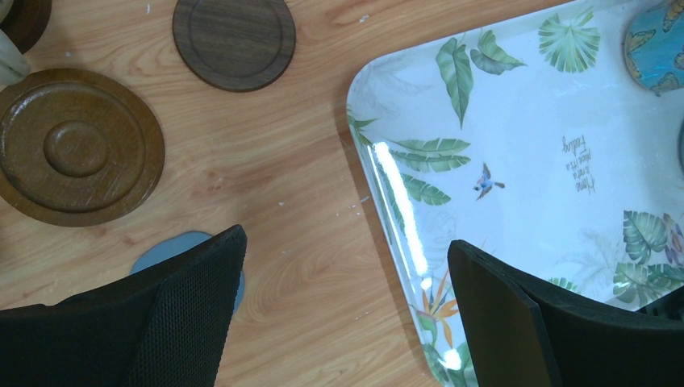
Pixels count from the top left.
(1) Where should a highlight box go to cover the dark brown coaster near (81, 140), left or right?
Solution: Left
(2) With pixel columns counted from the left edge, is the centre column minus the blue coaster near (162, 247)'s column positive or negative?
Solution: Positive
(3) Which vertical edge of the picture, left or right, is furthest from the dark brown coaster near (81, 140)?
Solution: Right
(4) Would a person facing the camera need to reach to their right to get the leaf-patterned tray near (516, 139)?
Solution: No
